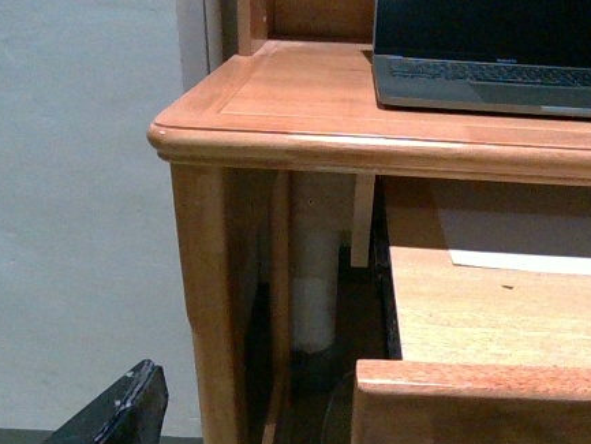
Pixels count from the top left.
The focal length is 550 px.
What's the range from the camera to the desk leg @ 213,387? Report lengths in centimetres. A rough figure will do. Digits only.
49
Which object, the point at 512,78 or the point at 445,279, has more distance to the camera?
point at 512,78
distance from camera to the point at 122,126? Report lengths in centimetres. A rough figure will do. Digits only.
68
